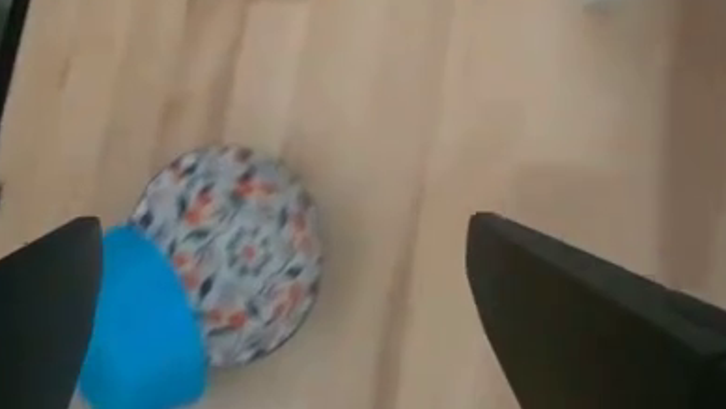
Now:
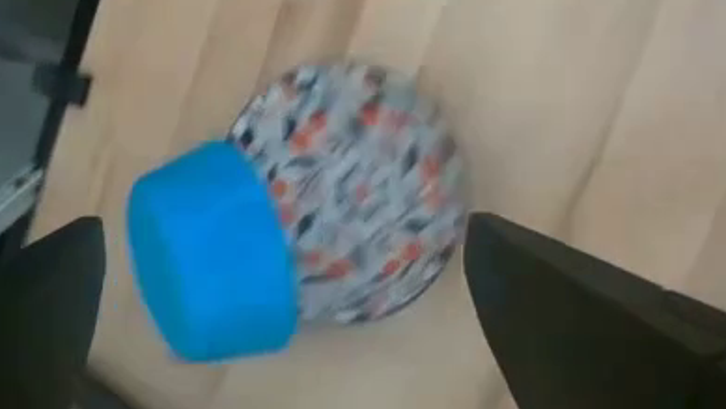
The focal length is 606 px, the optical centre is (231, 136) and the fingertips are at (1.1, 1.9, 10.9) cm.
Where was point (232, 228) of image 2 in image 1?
[143, 298]
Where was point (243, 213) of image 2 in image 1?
[153, 285]
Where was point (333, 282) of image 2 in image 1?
[234, 332]
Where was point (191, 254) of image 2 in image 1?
[111, 326]
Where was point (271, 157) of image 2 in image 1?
[170, 234]
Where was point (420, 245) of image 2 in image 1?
[299, 286]
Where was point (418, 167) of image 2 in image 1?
[289, 223]
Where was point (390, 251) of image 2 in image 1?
[277, 296]
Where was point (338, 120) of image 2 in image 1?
[222, 194]
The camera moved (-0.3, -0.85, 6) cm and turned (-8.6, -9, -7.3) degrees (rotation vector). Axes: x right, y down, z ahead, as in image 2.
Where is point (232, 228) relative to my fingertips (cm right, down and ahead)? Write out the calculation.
Match in image 1: (143, 298)
Lens distortion: small
With the camera's turn undone = (143, 298) rotated by (8.6, 9, 7.3) degrees = (226, 196)
Disparity in y = 196 − 228 = -32 px
Pixels from centre = 196 − 136 = 60 px
Depth = (focal length × move down − pixels from centre × move ahead) / disparity = (606 × (-0.85) − 60 × 6) / (-32) = (-515.1 − 360) / (-32) = -875.1 / (-32) = 27.3 cm
Right of the camera = (x − centre x) × depth / focal length = (232 − 231) × 27.3 / 606 = 0.0 cm
Down from the camera = (y − centre y) × depth / focal length = (228 − 136) × 27.3 / 606 = 4.1 cm
Offset = (right, down, depth) − fingertips = (0.0, 4.1, 27.3) − (1.1, 1.9, 10.9) = (-1.1, 2.2, 16.4) cm
Between the fingers? no
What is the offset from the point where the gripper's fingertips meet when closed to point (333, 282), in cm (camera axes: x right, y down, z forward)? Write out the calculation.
Match in image 1: (234, 332)
Lens distortion: small
With the camera's turn undone = (234, 332) rotated by (8.6, 9, 7.3) degrees = (309, 242)
Disparity in y = 242 − 282 = -40 px
Pixels from centre = 242 − 136 = 106 px
Depth = (focal length × move down − pixels from centre × move ahead) / disparity = (606 × (-0.85) − 106 × 6) / (-40) = (-515.1 − 636) / (-40) = -1151.1 / (-40) = 28.8 cm
Right of the camera = (x − centre x) × depth / focal length = (333 − 231) × 28.8 / 606 = 4.8 cm
Down from the camera = (y − centre y) × depth / focal length = (282 − 136) × 28.8 / 606 = 6.9 cm
Offset = (right, down, depth) − fingertips = (4.8, 6.9, 28.8) − (1.1, 1.9, 10.9) = (3.7, 5.0, 17.9) cm
Between the fingers? no
